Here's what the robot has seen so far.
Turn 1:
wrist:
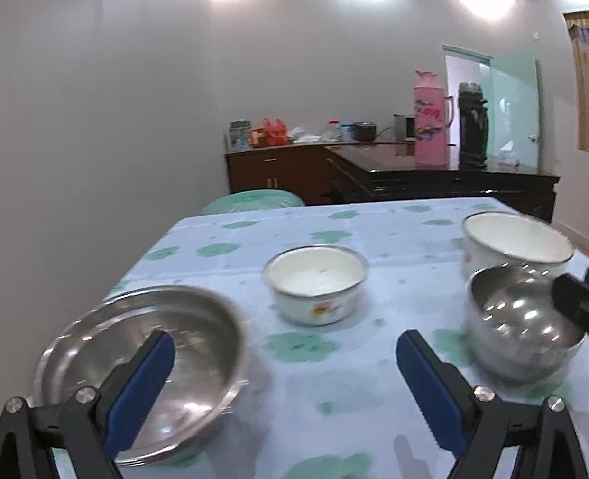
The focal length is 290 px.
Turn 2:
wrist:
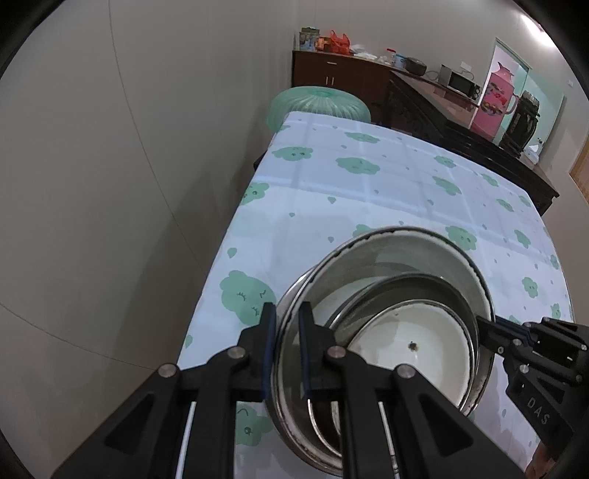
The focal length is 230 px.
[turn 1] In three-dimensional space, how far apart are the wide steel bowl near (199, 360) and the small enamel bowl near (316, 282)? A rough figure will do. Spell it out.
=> Seventeen centimetres.
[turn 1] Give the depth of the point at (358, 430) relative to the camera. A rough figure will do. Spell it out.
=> Seventeen centimetres.
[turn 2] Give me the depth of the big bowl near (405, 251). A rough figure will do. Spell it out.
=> Fourteen centimetres.
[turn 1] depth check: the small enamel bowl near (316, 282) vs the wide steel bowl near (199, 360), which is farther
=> The small enamel bowl.
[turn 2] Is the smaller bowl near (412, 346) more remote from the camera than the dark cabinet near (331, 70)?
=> No.
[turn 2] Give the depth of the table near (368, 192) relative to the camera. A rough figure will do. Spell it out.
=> Thirty centimetres.
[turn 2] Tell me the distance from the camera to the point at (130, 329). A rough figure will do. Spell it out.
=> Thirty-nine centimetres.
